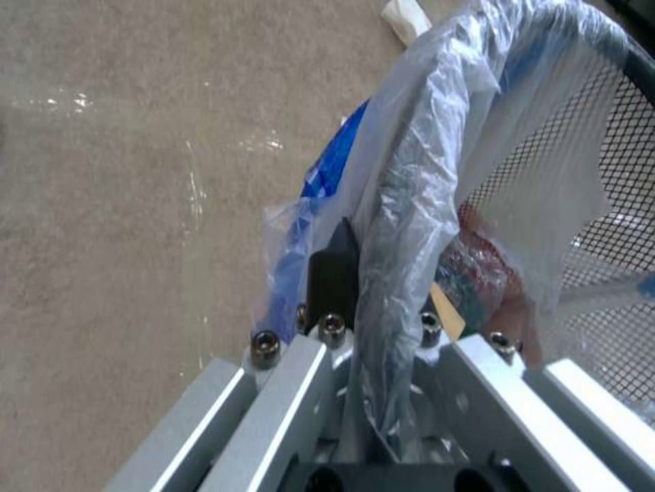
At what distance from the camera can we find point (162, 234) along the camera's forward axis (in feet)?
1.586

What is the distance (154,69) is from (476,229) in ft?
1.857

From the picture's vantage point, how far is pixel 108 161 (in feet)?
1.579

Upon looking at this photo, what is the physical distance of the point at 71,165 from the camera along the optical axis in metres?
0.458

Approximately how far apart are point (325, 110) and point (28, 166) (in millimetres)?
495

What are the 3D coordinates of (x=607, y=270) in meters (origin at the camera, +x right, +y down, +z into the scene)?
(0.155, 0.011, 0.185)

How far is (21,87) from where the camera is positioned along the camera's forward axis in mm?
461

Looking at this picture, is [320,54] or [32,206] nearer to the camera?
[32,206]

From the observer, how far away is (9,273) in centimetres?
39.1

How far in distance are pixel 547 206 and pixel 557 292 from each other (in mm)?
46

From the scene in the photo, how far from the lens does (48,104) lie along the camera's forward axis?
18.47 inches

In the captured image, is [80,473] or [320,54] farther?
[320,54]

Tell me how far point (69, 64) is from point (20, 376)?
1.130 feet

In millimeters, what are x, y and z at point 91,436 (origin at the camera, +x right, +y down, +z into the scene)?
(-272, 164, 377)

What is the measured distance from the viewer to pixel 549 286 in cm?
20.6

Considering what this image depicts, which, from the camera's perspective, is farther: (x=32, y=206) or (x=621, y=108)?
(x=32, y=206)

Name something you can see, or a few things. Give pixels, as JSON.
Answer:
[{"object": "crinkly liner", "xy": [409, 178]}]

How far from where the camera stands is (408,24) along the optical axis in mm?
871
